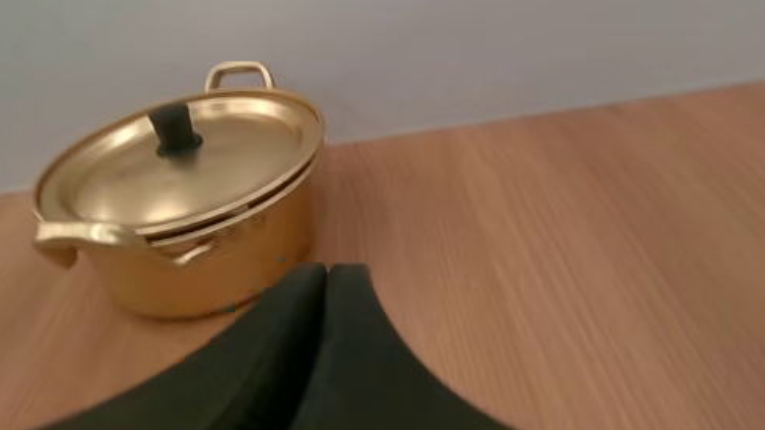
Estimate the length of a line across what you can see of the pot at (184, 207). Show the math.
Real span ~ 13.9 cm
Opposite edges: (91, 261), (323, 134)
Span in the image = sqrt((323 - 91)**2 + (261 - 134)**2) = 264 px
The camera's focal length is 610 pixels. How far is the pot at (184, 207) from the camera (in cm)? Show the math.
Depth = focal length * real span / span in the image = 610 * 13.9 / 264 = 32.1 cm
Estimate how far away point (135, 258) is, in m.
0.29
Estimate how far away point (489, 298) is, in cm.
32.6
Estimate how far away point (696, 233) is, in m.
0.35
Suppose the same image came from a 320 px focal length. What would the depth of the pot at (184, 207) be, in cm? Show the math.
Depth = focal length * real span / span in the image = 320 * 13.9 / 264 = 16.8 cm
